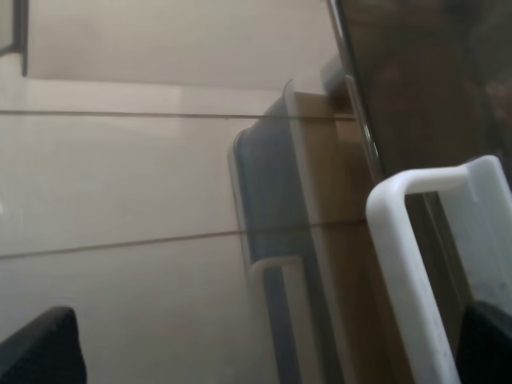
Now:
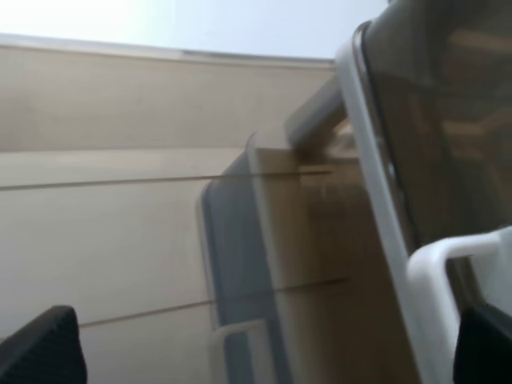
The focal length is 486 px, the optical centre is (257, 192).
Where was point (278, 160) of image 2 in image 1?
[314, 104]
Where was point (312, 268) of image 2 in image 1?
[345, 207]
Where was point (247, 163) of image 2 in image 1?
[285, 106]
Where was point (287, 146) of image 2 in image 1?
[323, 92]
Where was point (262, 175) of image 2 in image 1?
[299, 118]
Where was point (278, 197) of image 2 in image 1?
[314, 139]
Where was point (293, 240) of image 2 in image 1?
[328, 180]
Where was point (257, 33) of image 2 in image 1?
out of view
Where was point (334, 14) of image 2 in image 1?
out of view
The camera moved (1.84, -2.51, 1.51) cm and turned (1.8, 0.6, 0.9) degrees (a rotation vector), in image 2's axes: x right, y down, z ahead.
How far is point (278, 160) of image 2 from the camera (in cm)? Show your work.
In image 1: (314, 104)
Lens distortion: small
Without the rotation = (314, 104) rotated by (-1.8, -0.6, -0.9) degrees = (307, 119)
Shift in y = 119 − 160 = -41 px
Pixels from centre = 119 − 192 = -73 px
Depth = (focal length × move down − pixels from centre × move ahead) ÷ shift = (486 × (-2.51) − (-73) × 1.51) ÷ (-41) = (-1219.86 − (-110.23)) ÷ (-41) = -1109.63 ÷ (-41) = 27.1 cm
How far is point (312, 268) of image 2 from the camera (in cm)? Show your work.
In image 1: (345, 207)
Lens distortion: small
Without the rotation = (345, 207) rotated by (-1.8, -0.6, -0.9) degrees = (340, 221)
Shift in y = 221 − 268 = -47 px
Pixels from centre = 221 − 192 = 29 px
Depth = (focal length × move down − pixels from centre × move ahead) ÷ shift = (486 × (-2.51) − 29 × 1.51) ÷ (-47) = (-1219.86 − 43.79) ÷ (-47) = -1263.65 ÷ (-47) = 26.9 cm
